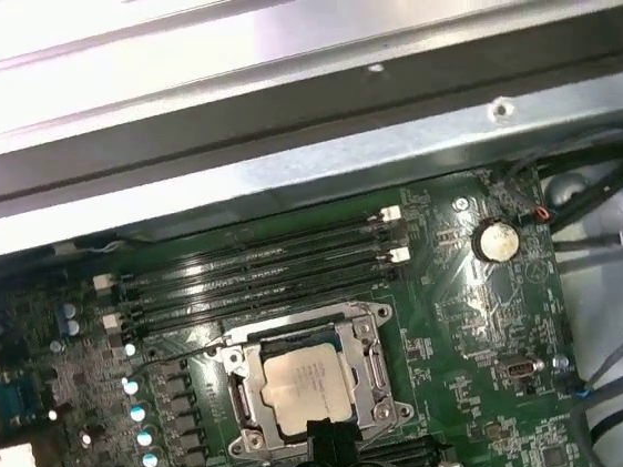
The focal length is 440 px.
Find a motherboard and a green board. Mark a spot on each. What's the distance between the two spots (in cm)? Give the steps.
Motherboard: pixel (399, 311), depth ≈ 23.7 cm
Green board: pixel (468, 313), depth ≈ 23.7 cm
Difference in the image plane ≈ 3.7 cm
Depth difference = 23.7 - 23.7 = 0.0 cm
Total distance = √(difference in the image plane² + depth difference²) = √(3.7² + 0.0²) = 3.7 cm
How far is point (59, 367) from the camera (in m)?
0.24
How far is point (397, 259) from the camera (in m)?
0.22
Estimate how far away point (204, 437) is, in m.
0.24
